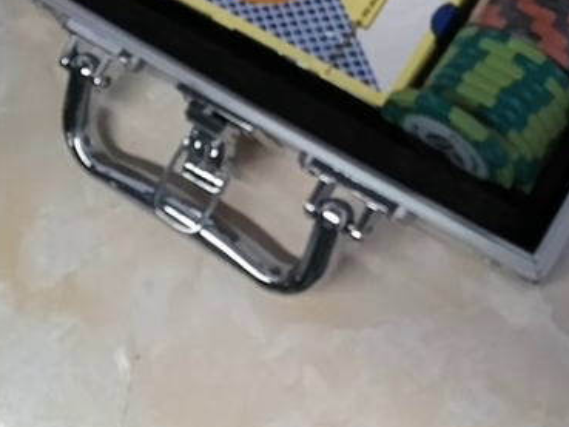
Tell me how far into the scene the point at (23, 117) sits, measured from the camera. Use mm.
275 mm
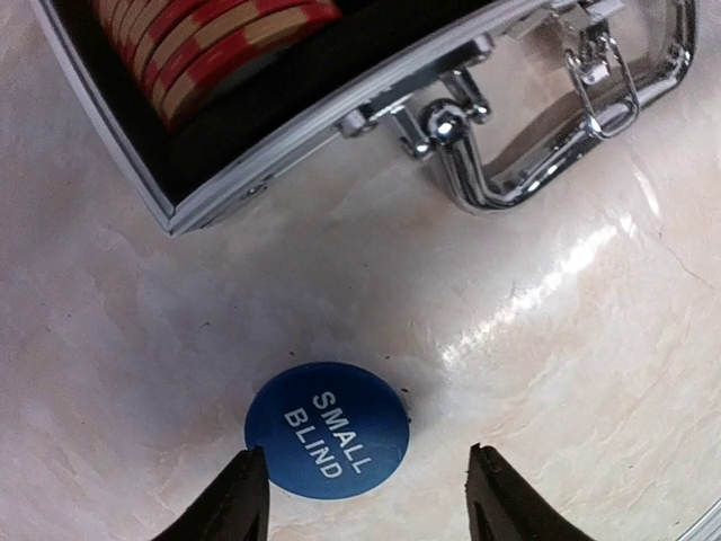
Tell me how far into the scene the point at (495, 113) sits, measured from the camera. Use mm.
97 mm
